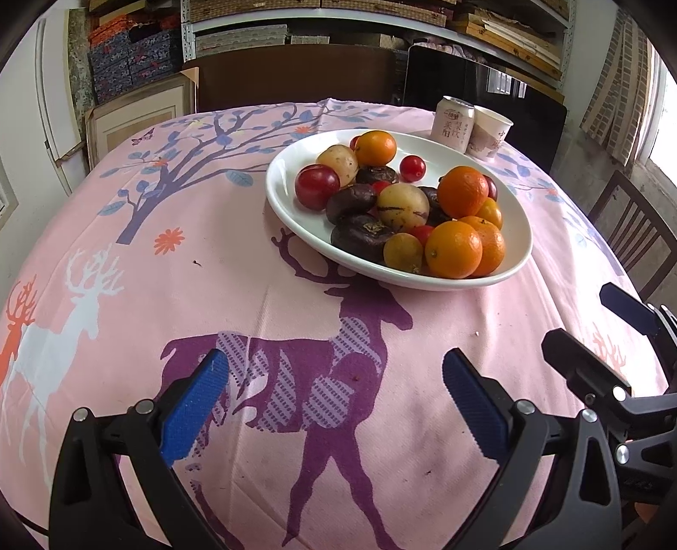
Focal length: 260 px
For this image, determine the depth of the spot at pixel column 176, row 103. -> around 76.6 centimetres
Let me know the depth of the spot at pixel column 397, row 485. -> around 10.3 centimetres
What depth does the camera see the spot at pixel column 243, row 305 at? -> around 16.7 centimetres
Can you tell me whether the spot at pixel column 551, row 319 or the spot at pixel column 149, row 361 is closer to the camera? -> the spot at pixel column 149, row 361
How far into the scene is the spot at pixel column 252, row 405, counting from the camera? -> around 12.8 centimetres
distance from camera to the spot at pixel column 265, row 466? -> around 10.6 centimetres
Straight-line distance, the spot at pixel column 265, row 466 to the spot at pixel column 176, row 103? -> around 122.3 centimetres
